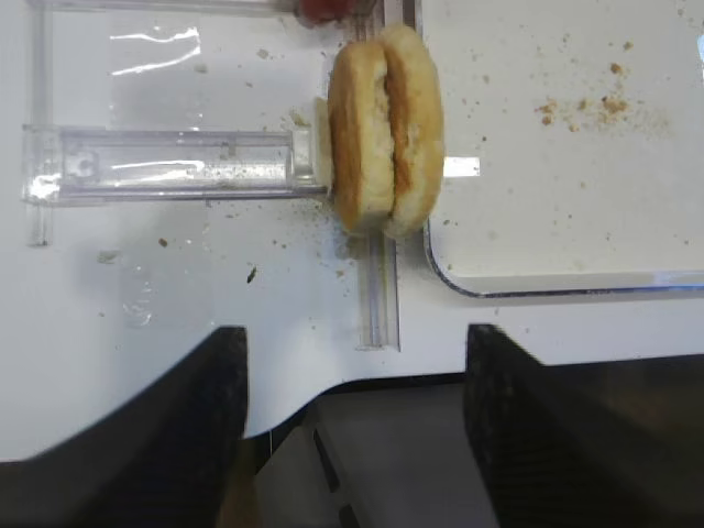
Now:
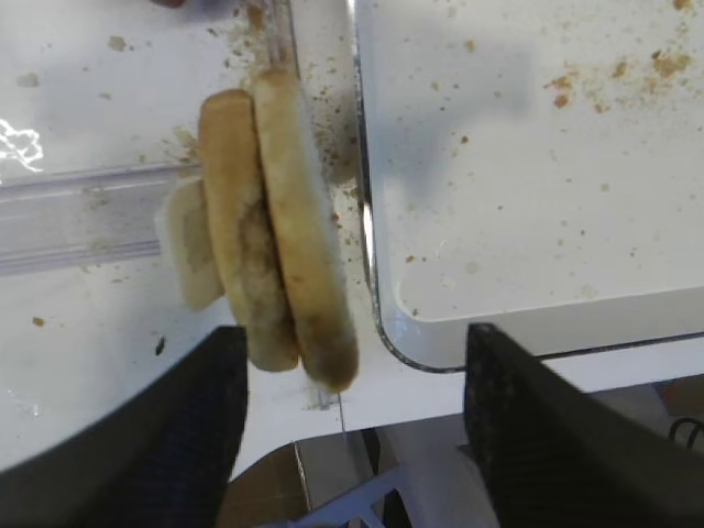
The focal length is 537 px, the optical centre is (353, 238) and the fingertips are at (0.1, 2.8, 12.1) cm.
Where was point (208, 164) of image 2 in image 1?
[354, 55]
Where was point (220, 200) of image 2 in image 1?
[363, 71]
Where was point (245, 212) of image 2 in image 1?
[378, 76]
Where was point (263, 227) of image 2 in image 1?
[385, 91]
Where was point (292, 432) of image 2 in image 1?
[343, 373]
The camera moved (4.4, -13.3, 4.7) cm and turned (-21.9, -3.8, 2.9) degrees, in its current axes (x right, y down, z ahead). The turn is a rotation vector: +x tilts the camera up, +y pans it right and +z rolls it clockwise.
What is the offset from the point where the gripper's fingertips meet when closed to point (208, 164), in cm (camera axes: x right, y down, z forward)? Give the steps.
In image 1: (354, 55)
Lens distortion: small
With the camera's turn undone = (354, 55) rotated by (21.9, 3.8, -2.9) degrees = (377, -226)
Parallax in y = -226 - 164 = -390 px
Pixels from centre = -226 - 238 = -464 px
Depth = (focal length * move down - pixels from centre * move ahead) / parallax = (537 * (-13.3) - (-464) * 4.7) / (-390) = (-7142.1 - (-2180.8)) / (-390) = -4961.3 / (-390) = 12.7 cm
Right of the camera = (x - centre x) * depth / focal length = (208 - 353) * 12.7 / 537 = -3.4 cm
Down from the camera = (y - centre y) * depth / focal length = (164 - 238) * 12.7 / 537 = -1.8 cm
Offset = (right, down, depth) - fingertips = (-3.4, -1.8, 12.7) - (0.1, 2.8, 12.1) = (-3.5, -4.6, 0.6) cm
Would closing now pinch that exact spot? no
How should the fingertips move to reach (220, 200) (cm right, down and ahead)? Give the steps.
In image 1: (363, 71)
Lens distortion: small
With the camera's turn undone = (363, 71) rotated by (21.9, 3.8, -2.9) degrees = (389, -202)
Parallax in y = -202 - 200 = -402 px
Pixels from centre = -202 - 238 = -440 px
Depth = (focal length * move down - pixels from centre * move ahead) / parallax = (537 * (-13.3) - (-440) * 4.7) / (-402) = (-7142.1 - (-2068)) / (-402) = -5074.1 / (-402) = 12.6 cm
Right of the camera = (x - centre x) * depth / focal length = (220 - 353) * 12.6 / 537 = -3.1 cm
Down from the camera = (y - centre y) * depth / focal length = (200 - 238) * 12.6 / 537 = -0.9 cm
Offset = (right, down, depth) - fingertips = (-3.1, -0.9, 12.6) - (0.1, 2.8, 12.1) = (-3.2, -3.7, 0.5) cm
Would closing now pinch that exact spot? no
